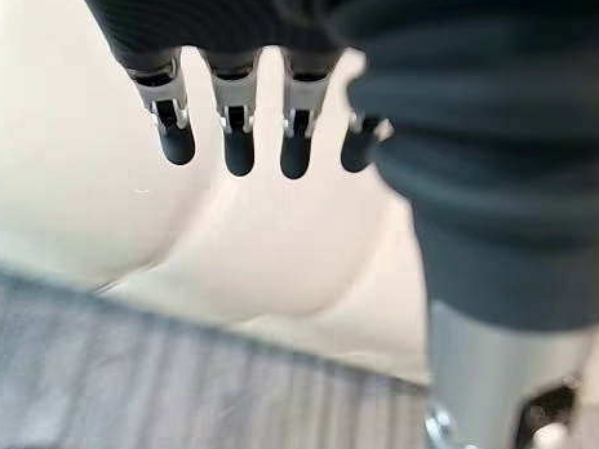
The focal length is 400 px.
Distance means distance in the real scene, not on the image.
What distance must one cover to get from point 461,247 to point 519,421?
3.2 centimetres

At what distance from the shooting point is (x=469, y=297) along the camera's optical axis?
0.197ft

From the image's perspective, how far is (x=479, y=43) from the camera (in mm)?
47

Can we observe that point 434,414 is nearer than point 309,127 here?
Yes

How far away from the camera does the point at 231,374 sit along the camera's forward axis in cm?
66.2

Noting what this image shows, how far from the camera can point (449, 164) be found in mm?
55

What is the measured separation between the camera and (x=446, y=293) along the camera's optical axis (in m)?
0.06

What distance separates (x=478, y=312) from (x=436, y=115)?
0.098 ft

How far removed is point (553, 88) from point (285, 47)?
5.3 centimetres

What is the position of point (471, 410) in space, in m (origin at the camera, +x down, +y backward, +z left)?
(0.032, -0.068, -0.029)

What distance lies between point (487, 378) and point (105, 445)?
23.93 inches

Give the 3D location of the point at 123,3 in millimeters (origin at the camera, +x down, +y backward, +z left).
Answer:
(-39, -72, 31)

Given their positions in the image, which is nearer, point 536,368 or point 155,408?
point 536,368

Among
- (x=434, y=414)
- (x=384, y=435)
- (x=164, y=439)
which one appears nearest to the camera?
(x=434, y=414)

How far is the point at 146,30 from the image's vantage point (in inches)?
3.17

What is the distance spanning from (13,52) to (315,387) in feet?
2.21

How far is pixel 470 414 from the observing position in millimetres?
68

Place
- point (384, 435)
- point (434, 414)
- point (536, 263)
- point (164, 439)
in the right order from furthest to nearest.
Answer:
1. point (384, 435)
2. point (164, 439)
3. point (434, 414)
4. point (536, 263)

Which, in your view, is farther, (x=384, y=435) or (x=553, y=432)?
(x=384, y=435)

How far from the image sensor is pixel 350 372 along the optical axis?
31.69 inches

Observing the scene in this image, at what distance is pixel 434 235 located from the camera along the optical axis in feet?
0.20

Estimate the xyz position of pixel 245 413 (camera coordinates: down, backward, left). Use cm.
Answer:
(31.2, -66.0, 8.8)

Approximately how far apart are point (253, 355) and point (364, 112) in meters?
0.68
